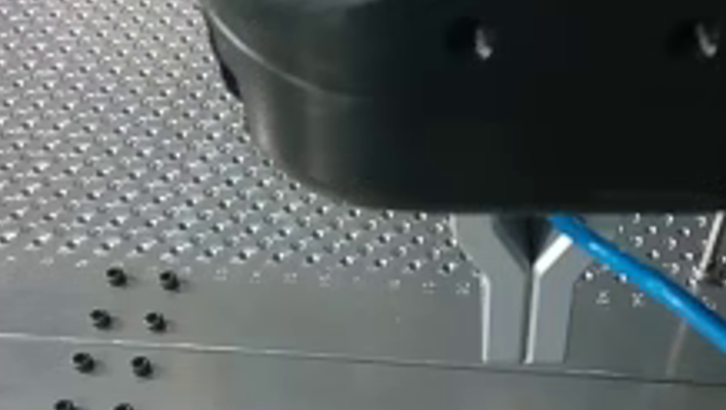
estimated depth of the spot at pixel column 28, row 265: 601 mm.
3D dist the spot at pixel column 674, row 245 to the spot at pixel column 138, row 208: 324 mm.
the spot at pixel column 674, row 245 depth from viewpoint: 589 mm.
